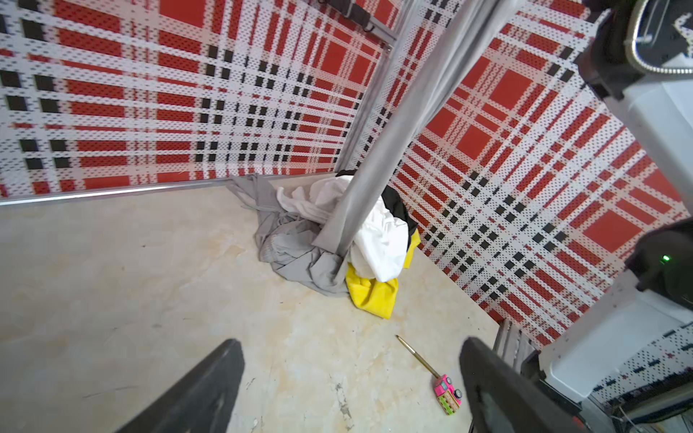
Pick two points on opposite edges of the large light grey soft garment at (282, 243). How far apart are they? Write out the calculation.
Real size ≈ 12.0 cm
Edges: (266, 262), (304, 219)
Size in the image = √((304 - 266)² + (262 - 219)²) = 57 px
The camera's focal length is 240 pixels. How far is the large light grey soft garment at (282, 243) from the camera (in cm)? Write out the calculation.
Depth = focal length · real size / size in the image = 240 · 12.0 / 57 = 50.5 cm
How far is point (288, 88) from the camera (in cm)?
64.1
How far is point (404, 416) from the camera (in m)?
0.40
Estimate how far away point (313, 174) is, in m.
0.90
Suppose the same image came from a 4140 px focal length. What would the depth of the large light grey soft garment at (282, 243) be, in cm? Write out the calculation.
Depth = focal length · real size / size in the image = 4140 · 12.0 / 57 = 871.6 cm
